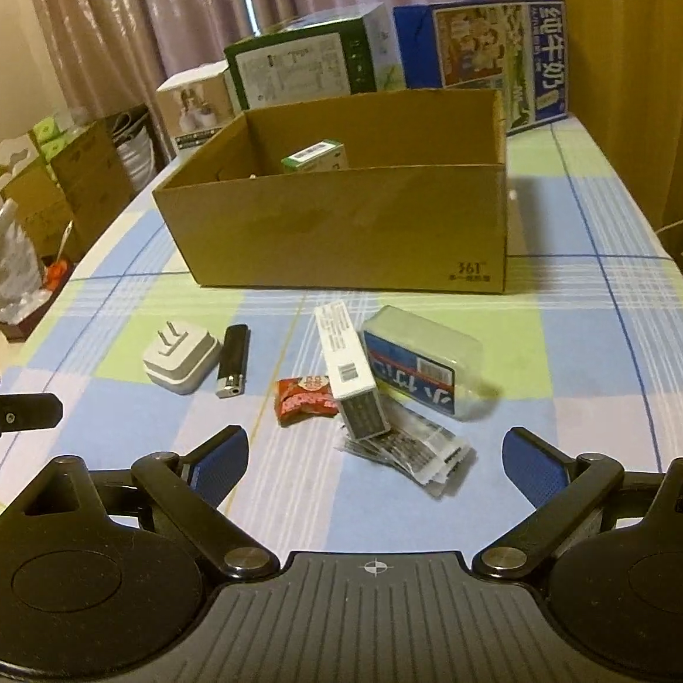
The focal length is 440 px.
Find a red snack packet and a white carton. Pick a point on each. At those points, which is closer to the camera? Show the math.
Red snack packet: pixel (306, 396), depth ≈ 32.4 cm
White carton: pixel (345, 359), depth ≈ 29.0 cm
Depths: 29.0 < 32.4
Closer: white carton
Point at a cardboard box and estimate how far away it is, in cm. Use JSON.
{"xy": [416, 216], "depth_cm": 35.0}
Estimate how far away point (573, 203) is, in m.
0.482
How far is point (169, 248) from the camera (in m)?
0.560
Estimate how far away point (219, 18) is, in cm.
126.0
